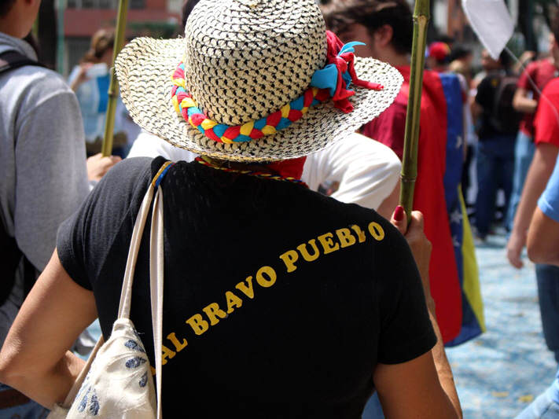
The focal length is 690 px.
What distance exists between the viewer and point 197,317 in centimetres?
127

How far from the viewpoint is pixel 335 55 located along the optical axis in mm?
1361

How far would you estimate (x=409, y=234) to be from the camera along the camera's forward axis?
162 cm

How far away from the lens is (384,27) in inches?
115

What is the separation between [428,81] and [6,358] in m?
2.24

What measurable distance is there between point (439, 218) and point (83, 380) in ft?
6.30

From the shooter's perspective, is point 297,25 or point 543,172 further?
point 543,172

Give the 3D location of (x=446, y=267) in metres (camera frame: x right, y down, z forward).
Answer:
(0.72, 0.25, 2.95)

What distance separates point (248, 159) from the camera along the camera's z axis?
4.15 feet

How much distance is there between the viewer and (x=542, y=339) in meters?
5.07

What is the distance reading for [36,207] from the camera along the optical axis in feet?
6.46

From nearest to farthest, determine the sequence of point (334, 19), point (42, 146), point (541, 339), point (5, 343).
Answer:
point (5, 343) < point (42, 146) < point (334, 19) < point (541, 339)

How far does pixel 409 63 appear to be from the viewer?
303 centimetres

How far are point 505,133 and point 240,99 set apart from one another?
7242 mm

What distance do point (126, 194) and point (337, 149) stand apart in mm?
1056

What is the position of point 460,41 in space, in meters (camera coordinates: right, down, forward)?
(7.01, -6.53, 26.74)

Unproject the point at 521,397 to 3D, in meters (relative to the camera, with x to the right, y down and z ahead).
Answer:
(1.47, 1.14, 4.18)

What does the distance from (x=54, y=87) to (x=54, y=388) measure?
35.8 inches

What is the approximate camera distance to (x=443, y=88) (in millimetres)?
3227

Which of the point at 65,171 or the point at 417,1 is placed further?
the point at 65,171

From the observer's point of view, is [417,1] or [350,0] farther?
[350,0]

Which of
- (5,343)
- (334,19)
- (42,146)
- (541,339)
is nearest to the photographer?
(5,343)

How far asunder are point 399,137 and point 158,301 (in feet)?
5.63
